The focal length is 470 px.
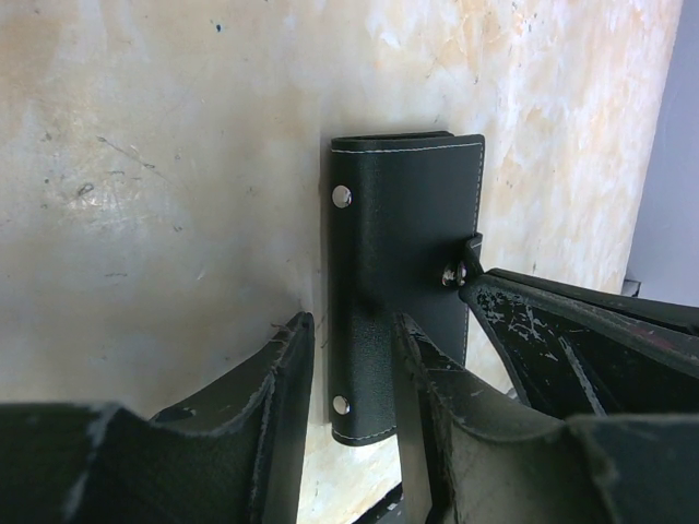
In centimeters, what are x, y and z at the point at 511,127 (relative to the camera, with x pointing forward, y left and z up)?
(23.4, -8.1, 6.7)

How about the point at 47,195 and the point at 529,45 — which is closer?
the point at 47,195

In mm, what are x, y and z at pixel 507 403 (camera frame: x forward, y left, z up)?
(80, -27, -24)

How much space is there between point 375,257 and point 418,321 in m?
0.04

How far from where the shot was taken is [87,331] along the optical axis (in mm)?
103

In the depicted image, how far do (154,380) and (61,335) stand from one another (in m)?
0.03

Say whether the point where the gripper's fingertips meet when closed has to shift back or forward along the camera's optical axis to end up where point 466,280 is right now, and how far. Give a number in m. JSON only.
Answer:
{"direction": "forward", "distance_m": 0.031}

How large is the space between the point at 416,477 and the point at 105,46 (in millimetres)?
104

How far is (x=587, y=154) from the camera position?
1.089ft

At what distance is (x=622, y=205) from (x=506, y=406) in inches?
17.25

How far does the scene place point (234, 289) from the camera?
13.0 centimetres

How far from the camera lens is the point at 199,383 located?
128 mm

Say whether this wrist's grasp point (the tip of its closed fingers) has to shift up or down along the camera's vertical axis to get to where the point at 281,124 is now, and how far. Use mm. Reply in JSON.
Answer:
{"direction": "up", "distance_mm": 57}

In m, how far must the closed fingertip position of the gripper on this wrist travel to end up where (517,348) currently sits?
0.06

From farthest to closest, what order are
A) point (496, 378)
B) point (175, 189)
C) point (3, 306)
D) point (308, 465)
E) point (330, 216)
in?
point (496, 378) > point (308, 465) > point (330, 216) > point (175, 189) > point (3, 306)

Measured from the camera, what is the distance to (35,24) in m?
0.08

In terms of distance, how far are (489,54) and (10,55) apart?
0.586 ft

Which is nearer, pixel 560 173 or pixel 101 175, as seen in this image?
pixel 101 175

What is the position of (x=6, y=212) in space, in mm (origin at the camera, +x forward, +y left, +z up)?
(87, 64, 9)

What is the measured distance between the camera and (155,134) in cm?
10.4

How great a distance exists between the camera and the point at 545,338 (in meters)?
0.15

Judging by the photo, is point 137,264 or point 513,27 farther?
point 513,27

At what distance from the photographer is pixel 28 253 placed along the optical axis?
9.1 cm

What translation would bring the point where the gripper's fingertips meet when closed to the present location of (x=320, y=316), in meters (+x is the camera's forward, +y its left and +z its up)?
(0.010, 0.009, 0.001)

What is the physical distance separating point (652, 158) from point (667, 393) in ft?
1.61

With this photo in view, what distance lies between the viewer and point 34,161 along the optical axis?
3.47 inches

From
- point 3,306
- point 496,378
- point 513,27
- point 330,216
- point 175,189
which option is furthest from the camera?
point 496,378
